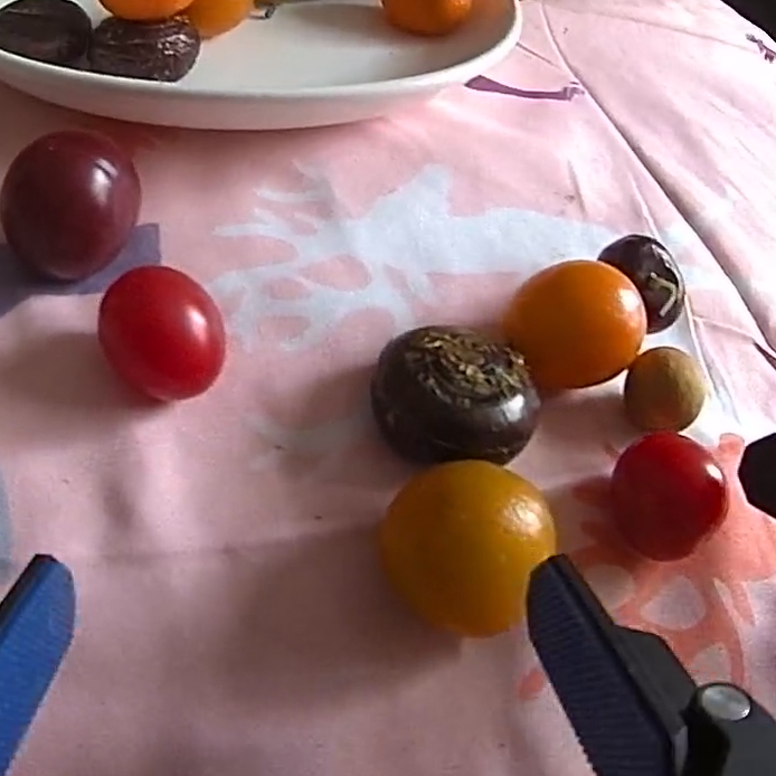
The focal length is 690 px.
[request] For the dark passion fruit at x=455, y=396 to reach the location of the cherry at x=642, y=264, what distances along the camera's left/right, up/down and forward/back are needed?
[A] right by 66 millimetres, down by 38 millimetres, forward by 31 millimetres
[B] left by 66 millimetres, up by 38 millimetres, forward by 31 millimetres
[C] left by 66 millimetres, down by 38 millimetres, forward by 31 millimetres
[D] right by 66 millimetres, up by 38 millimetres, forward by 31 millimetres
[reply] D
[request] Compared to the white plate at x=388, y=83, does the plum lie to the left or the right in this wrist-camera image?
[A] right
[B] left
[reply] B
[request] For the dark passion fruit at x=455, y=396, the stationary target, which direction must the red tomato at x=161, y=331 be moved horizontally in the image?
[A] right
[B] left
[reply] A
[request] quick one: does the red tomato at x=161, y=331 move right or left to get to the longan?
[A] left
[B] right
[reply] B
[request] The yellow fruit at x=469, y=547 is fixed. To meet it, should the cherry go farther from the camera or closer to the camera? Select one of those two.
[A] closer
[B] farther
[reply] A
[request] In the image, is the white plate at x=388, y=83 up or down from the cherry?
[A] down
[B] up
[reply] B
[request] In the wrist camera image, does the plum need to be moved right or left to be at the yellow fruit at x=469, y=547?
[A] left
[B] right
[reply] B
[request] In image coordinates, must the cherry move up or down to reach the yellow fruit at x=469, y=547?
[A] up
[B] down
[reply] B
